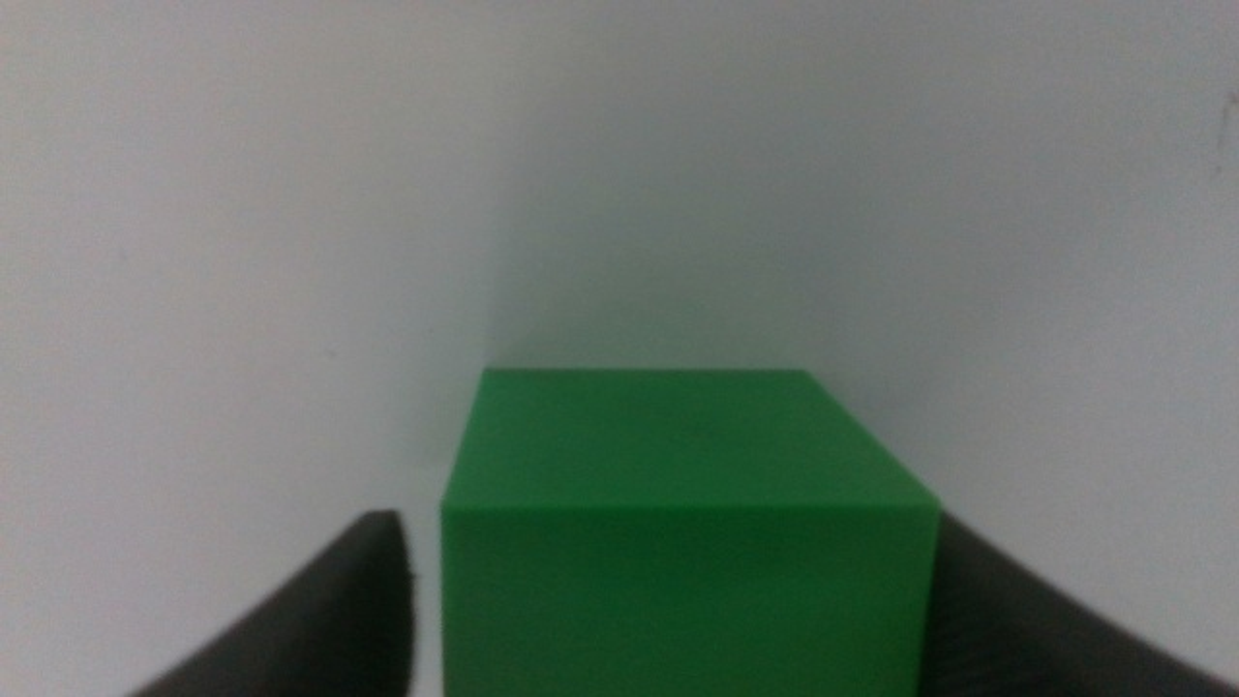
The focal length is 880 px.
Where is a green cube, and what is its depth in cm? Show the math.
Location: (690, 529)
Edge pixels: (442, 533), (936, 533)
Span in pixels = 936 - 442 = 494 px
Real span ≈ 5.6 cm
Distance from the camera = focal length × real span / span in pixels = 880 × 5.6 / 494 = 10.0 cm
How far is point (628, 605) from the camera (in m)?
0.102
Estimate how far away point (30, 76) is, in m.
0.145
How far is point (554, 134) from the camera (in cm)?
15.0
